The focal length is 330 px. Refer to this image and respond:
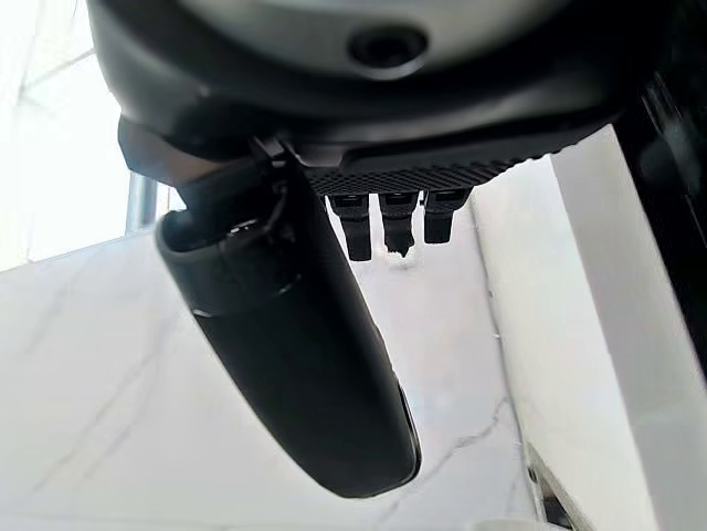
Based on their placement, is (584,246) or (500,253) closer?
(584,246)

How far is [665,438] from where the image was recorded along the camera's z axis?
6.89 inches

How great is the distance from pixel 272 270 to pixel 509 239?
0.409m

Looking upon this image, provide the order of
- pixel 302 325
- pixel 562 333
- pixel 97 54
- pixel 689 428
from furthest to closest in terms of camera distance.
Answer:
pixel 562 333
pixel 689 428
pixel 302 325
pixel 97 54

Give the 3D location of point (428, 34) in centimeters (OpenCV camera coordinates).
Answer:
(1.0, -3.1, 4.2)

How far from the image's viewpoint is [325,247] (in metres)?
0.068

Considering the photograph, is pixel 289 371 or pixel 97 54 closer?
pixel 97 54

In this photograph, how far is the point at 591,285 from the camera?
0.671 ft

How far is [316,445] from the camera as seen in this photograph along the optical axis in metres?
0.085

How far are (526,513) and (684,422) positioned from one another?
0.530m

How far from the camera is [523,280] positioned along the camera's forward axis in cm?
38.6

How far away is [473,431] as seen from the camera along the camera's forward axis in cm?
63.0

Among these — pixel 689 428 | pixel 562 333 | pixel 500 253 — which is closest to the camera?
pixel 689 428

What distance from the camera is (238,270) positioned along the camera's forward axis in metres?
0.060

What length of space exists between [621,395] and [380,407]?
0.594ft

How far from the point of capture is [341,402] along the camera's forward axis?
78 millimetres

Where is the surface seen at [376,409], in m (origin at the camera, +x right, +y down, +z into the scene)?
(0.006, 0.033, 0.082)

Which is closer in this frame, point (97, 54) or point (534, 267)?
point (97, 54)

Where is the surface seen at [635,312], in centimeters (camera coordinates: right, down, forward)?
(16.5, 2.0, 19.3)

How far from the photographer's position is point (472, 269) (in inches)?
27.87

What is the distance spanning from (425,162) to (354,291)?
0.104 feet

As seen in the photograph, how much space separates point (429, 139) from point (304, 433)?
0.234 ft

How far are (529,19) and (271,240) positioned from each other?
4.8 centimetres
